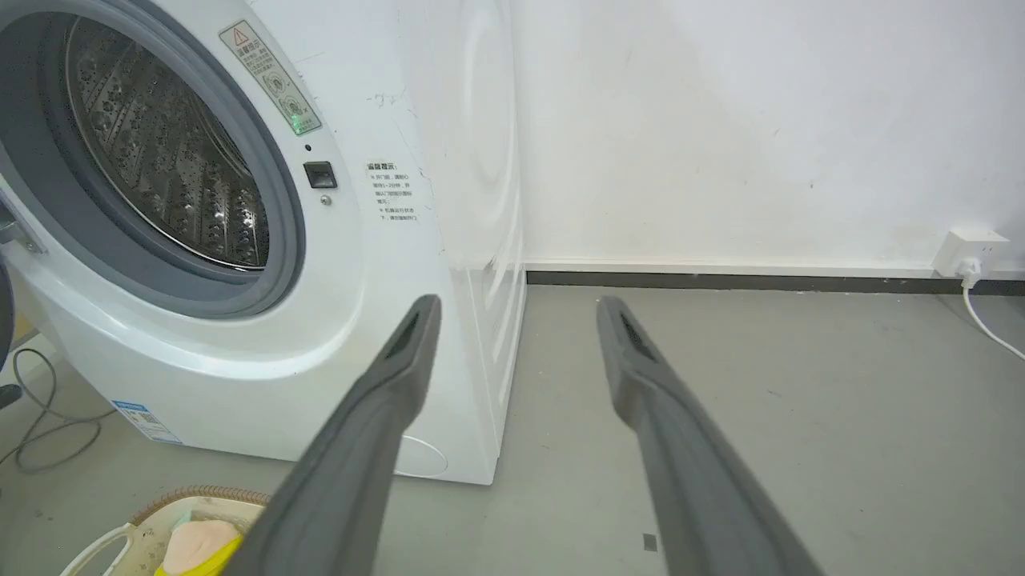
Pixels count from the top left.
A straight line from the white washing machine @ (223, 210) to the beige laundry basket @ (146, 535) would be 49.7 centimeters long.
